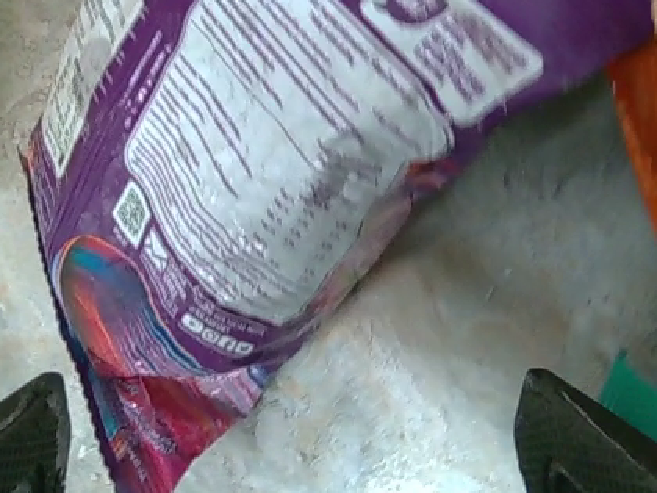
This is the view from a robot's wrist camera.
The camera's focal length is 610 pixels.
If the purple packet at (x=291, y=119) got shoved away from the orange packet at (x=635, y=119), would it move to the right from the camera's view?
no
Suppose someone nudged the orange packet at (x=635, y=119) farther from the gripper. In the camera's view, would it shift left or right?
right
